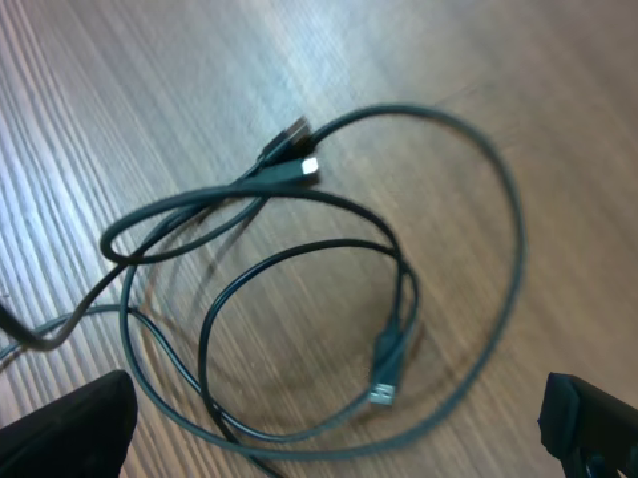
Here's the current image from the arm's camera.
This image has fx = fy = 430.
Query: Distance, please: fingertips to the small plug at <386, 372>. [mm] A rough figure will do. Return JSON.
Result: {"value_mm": 134}
